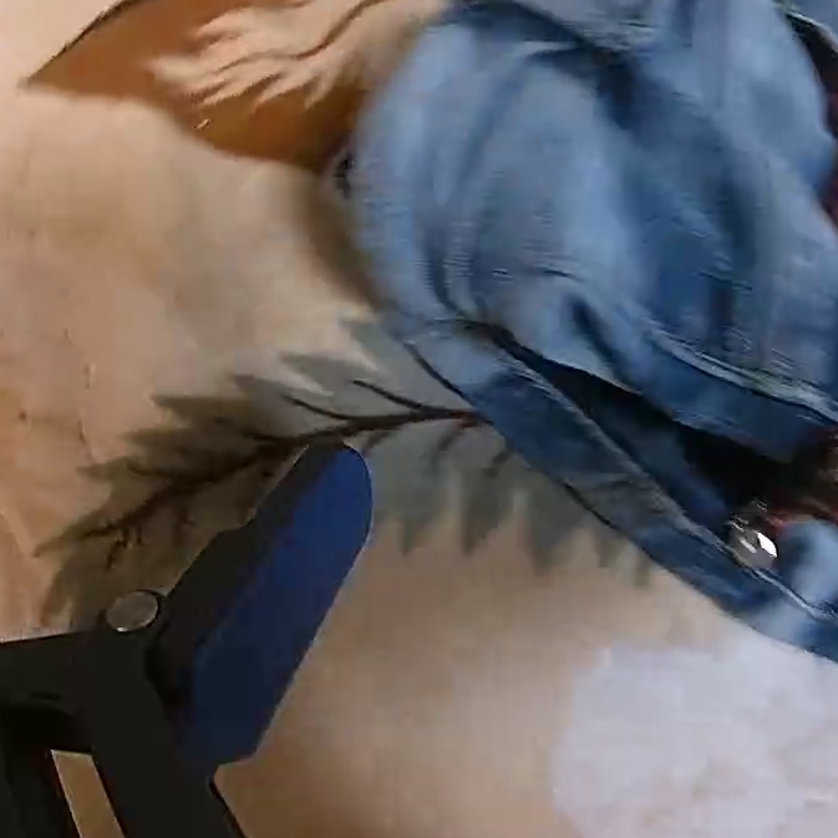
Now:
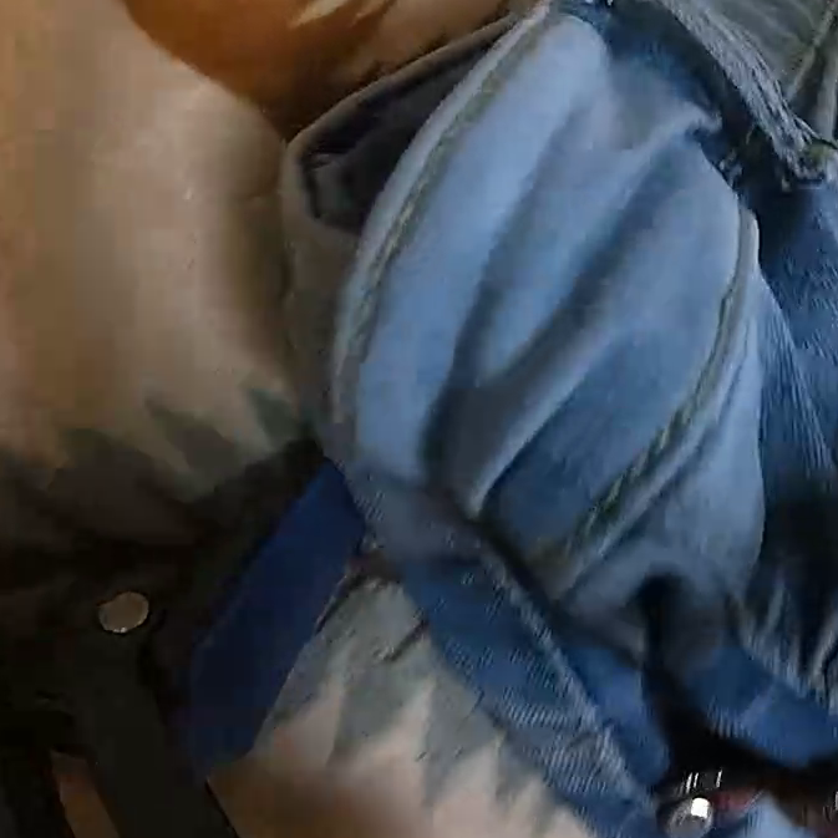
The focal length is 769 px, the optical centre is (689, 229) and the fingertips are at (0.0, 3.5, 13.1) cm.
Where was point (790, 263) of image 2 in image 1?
[629, 112]
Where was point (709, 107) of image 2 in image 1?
[557, 38]
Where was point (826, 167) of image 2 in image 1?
[642, 40]
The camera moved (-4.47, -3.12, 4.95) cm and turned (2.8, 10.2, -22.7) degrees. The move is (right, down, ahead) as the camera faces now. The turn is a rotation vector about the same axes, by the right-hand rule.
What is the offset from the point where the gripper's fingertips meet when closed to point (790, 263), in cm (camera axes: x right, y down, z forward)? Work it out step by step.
In image 1: (629, 112)
Lens distortion: small
Corrected for the turn = (629, 112) rotated by (-2.8, -10.2, 22.7) degrees = (536, 106)
Disparity in x = 536 - 790 = -254 px
Pixels from centre = 536 - 689 = -153 px
Depth = (focal length · move right - pixels from centre · move ahead) / disparity = (769 · (-4.47) - (-153) · 4.95) / (-254) = (-3437.43 - (-757.35)) / (-254) = -2680.08 / (-254) = 10.6 cm
Right of the camera = (x - centre x) · depth / focal length = (790 - 689) · 10.6 / 769 = 1.4 cm
Down from the camera = (y - centre y) · depth / focal length = (263 - 229) · 10.6 / 769 = 0.5 cm
Offset = (right, down, depth) - fingertips = (1.4, 0.5, 10.6) - (0.0, 3.5, 13.1) = (1.4, -3.0, -2.5) cm
Between the fingers? no
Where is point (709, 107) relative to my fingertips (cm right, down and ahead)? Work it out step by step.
In image 1: (557, 38)
Lens distortion: small
Corrected for the turn = (557, 38) rotated by (-2.8, -10.2, 22.7) degrees = (497, 6)
Disparity in x = 497 - 709 = -212 px
Pixels from centre = 497 - 689 = -192 px
Depth = (focal length · move right - pixels from centre · move ahead) / disparity = (769 · (-4.47) - (-192) · 4.95) / (-212) = (-3437.43 - (-950.4)) / (-212) = -2487.03 / (-212) = 11.7 cm
Right of the camera = (x - centre x) · depth / focal length = (709 - 689) · 11.7 / 769 = 0.3 cm
Down from the camera = (y - centre y) · depth / focal length = (107 - 229) · 11.7 / 769 = -1.9 cm
Offset = (right, down, depth) - fingertips = (0.3, -1.9, 11.7) - (0.0, 3.5, 13.1) = (0.3, -5.4, -1.4) cm
Between the fingers? no
